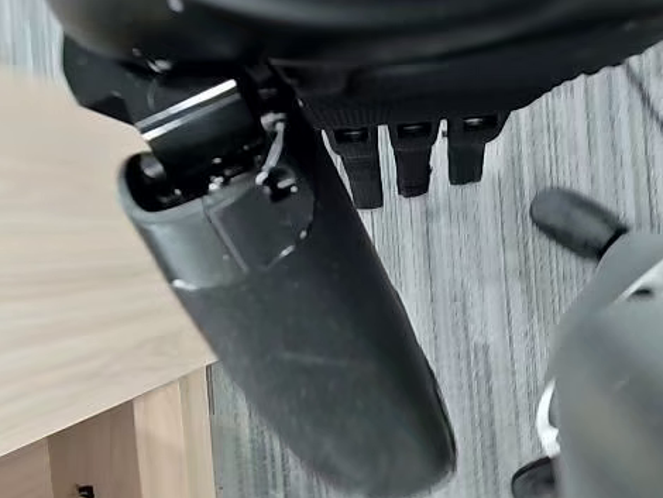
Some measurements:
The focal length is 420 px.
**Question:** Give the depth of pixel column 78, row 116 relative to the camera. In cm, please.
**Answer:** That's 57.0 cm.

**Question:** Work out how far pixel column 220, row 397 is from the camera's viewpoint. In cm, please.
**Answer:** It's 76.4 cm away.

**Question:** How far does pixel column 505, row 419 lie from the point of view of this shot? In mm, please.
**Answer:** About 591 mm from the camera.

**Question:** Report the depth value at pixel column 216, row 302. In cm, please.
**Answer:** I'd estimate 6.3 cm.

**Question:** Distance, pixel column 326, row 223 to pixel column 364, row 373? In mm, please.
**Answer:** Around 26 mm, point to point.

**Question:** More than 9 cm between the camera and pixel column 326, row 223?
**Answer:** No

